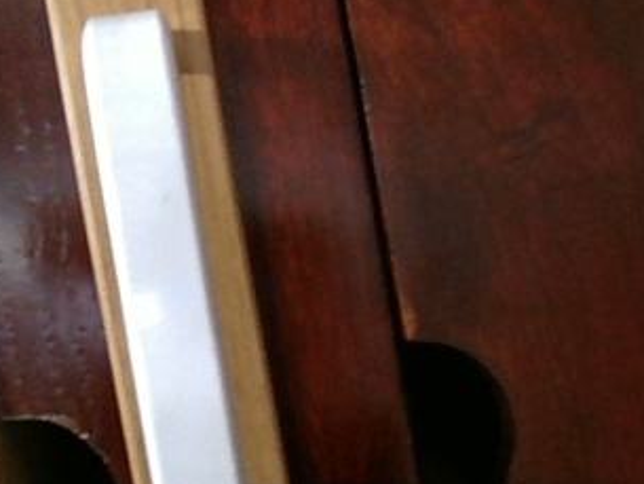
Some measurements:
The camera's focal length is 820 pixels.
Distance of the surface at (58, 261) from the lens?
6.1 inches.
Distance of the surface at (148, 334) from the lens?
5.1 inches.
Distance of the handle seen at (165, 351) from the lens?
5.1 inches.
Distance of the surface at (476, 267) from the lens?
6.4 inches.
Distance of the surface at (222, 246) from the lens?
5.9 inches.
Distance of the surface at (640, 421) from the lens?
6.6 inches.
